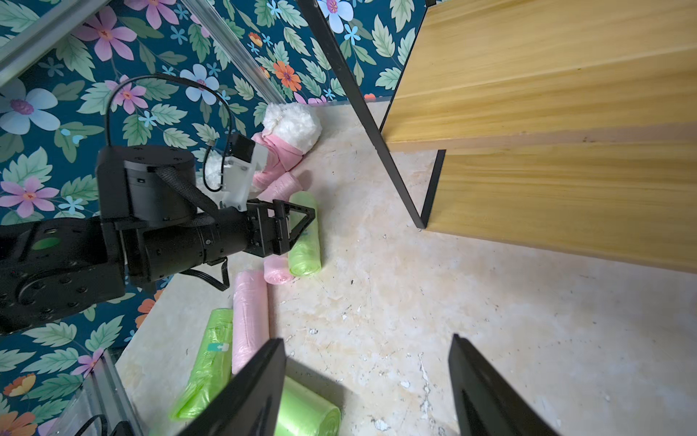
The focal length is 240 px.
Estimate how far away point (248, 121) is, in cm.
73.6
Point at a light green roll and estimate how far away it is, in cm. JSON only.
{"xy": [308, 416], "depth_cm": 25.8}
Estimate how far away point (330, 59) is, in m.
0.158
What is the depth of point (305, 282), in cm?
40.3
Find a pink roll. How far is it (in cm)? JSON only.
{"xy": [250, 300], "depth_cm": 37.5}
